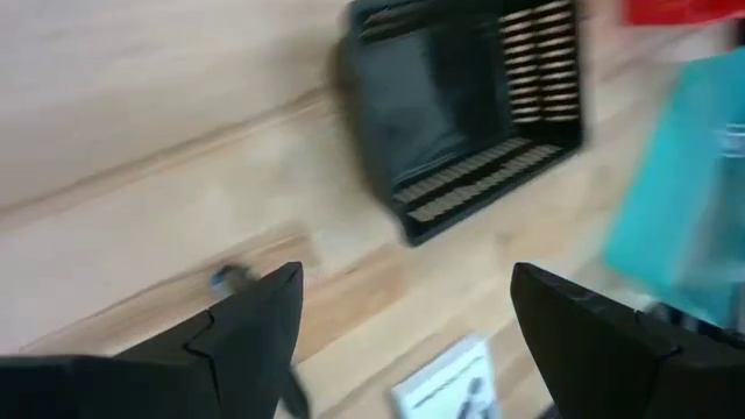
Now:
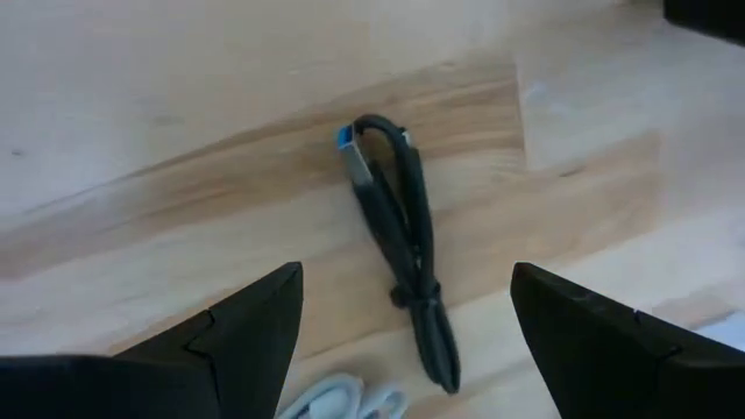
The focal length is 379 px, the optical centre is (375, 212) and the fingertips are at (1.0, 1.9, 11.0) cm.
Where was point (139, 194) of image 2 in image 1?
[95, 327]
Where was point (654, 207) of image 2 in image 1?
[403, 281]
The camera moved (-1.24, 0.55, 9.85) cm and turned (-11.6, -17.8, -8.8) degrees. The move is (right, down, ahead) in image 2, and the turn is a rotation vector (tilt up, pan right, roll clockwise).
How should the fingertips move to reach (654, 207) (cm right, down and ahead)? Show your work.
Match in image 1: (403, 281)
Lens distortion: small
With the camera's turn undone = (403, 281) rotated by (11.6, 17.8, 8.8) degrees = (521, 218)
Parallax in x = 521 - 654 = -133 px
Pixels from centre = 521 - 375 = 146 px
Depth = (focal length · move right - pixels from centre · move ahead) / parallax = (379 · (-1.24) - 146 · 9.85) / (-133) = (-469.96 - 1438.1) / (-133) = -1908.06 / (-133) = 14.3 cm
Right of the camera ≈ 10.7 cm
Down from the camera ≈ -0.2 cm
Offset = (right, down, depth) - fingertips = (10.7, -0.2, 14.3) - (1.0, 1.9, 11.0) = (9.7, -2.1, 3.3) cm
Between the fingers? no
